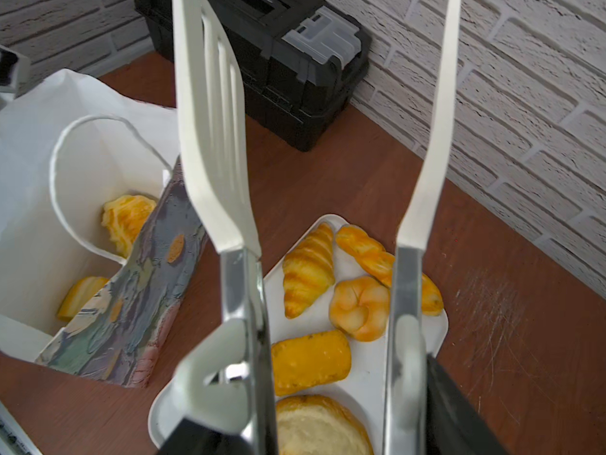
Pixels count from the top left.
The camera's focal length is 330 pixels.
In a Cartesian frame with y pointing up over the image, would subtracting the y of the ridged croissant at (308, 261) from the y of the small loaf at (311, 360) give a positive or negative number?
Negative.

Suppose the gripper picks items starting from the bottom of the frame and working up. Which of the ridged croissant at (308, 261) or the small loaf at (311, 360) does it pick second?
The ridged croissant.

